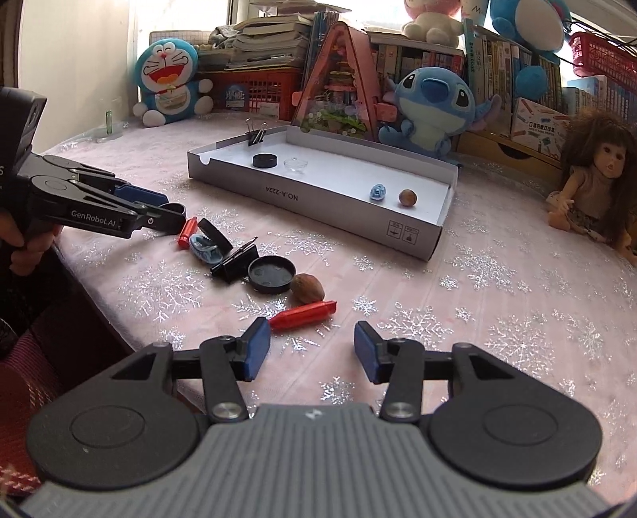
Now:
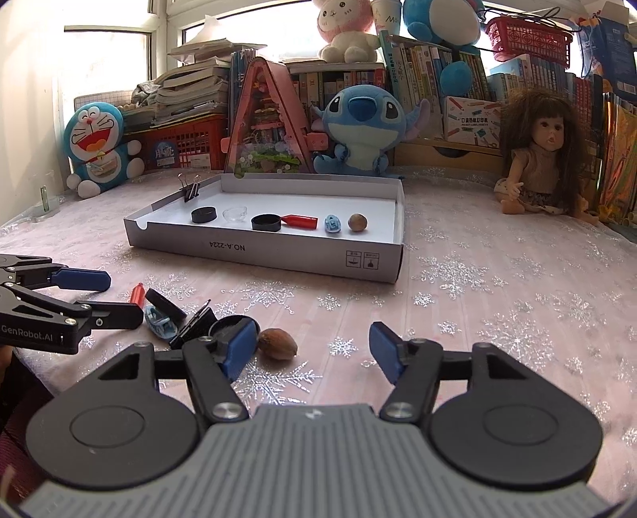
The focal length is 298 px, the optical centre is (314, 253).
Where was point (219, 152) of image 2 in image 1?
[289, 104]
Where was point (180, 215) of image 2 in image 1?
[242, 157]
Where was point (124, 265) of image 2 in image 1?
[181, 194]
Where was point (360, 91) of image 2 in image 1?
[436, 73]
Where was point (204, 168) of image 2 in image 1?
[272, 116]
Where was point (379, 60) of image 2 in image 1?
[460, 47]
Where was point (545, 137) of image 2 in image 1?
[605, 163]
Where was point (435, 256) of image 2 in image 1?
[472, 246]
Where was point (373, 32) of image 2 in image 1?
[458, 18]
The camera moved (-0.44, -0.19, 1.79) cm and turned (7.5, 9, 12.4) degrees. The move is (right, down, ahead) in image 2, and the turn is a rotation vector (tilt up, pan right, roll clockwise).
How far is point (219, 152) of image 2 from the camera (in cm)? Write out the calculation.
In image 1: (289, 104)
Lens distortion: too large to triangulate
Estimated depth ≈ 63.4 cm
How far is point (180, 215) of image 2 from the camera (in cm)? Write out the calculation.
In image 1: (242, 157)
Lens distortion: too large to triangulate
Estimated depth ≈ 37.7 cm
